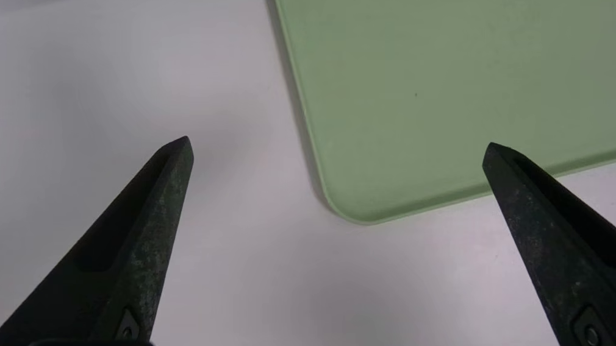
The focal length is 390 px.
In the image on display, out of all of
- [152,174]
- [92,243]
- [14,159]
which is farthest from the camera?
[14,159]

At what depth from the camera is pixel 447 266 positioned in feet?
1.00

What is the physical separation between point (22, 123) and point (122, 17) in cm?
11.3

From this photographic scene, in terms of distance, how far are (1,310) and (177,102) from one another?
0.21 metres

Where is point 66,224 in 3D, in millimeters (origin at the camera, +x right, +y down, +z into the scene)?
(-185, 39, 299)

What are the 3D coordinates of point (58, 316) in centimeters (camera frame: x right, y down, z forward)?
(-4.1, 2.4, 6.4)

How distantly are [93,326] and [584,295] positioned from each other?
0.294 feet

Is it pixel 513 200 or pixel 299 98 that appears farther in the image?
pixel 299 98

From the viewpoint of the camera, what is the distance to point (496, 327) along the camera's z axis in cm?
30.4

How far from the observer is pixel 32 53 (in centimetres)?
29.8

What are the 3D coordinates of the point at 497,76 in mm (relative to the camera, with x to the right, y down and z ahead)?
(147, -75, 302)

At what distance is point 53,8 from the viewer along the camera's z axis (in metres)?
0.30

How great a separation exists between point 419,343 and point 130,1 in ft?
1.13

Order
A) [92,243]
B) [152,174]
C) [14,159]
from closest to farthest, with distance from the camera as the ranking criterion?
[92,243], [152,174], [14,159]

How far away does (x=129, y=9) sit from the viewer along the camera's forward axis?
299 millimetres

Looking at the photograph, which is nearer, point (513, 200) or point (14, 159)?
point (513, 200)

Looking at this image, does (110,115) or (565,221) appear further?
(110,115)

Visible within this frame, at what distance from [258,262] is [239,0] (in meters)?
0.20

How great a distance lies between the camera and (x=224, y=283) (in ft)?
0.99

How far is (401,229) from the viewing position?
0.994ft

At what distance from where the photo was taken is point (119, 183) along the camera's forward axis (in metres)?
0.30

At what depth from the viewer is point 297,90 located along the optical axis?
0.30 m

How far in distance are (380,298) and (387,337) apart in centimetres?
3.1
